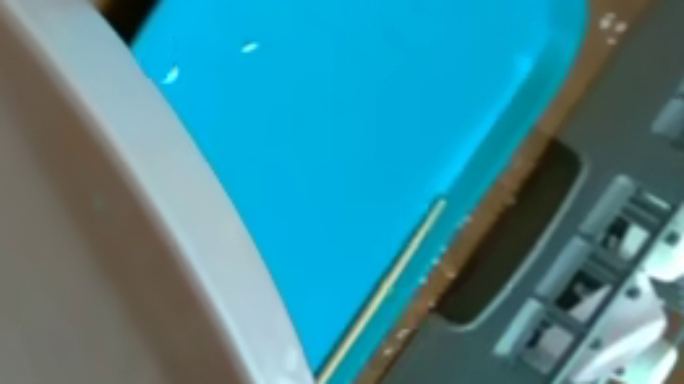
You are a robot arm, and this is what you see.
Estimate how far from the lens the surface at (251, 30) is.
Options: 31 cm | 18 cm
Answer: 31 cm
I wonder if the surface at (520, 79) is further away from the camera than the surface at (612, 147).
Options: Yes | No
Answer: No
Give me the depth of the surface at (664, 113).
Options: 59 cm | 116 cm | 30 cm
Answer: 59 cm
Compute the norm of the vector from the surface at (473, 173) to the surface at (612, 147).
Options: 14 cm | 7 cm
Answer: 14 cm
How far is the surface at (520, 333) away from the surface at (520, 79)?
Options: 2 cm | 18 cm | 5 cm | 9 cm
Answer: 18 cm
What distance is the surface at (134, 1) from the camera at?
Options: 19 cm | 27 cm
Answer: 27 cm
What is the depth value of the surface at (520, 333)?
Options: 358 cm | 196 cm | 59 cm | 108 cm
Answer: 59 cm
